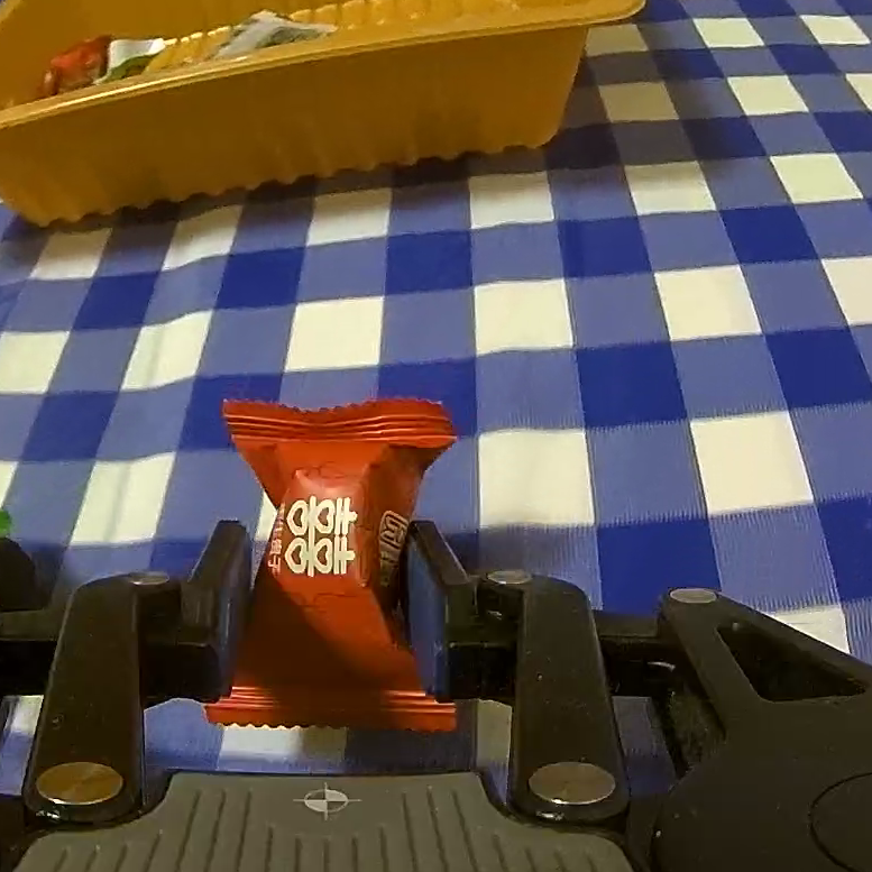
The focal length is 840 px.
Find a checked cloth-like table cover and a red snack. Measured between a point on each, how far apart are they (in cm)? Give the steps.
Checked cloth-like table cover: pixel (841, 320), depth ≈ 21.0 cm
Red snack: pixel (323, 654), depth ≈ 12.6 cm
Difference in the image plane ≈ 15.9 cm
Depth difference = 21.0 - 12.6 = 8.4 cm
Distance = sqrt(difference in the image plane^2 + depth difference^2) = sqrt(15.9^2 + 8.4^2) = 18.0 cm
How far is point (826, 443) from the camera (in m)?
0.186
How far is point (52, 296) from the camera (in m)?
0.301
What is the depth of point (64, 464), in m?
0.242
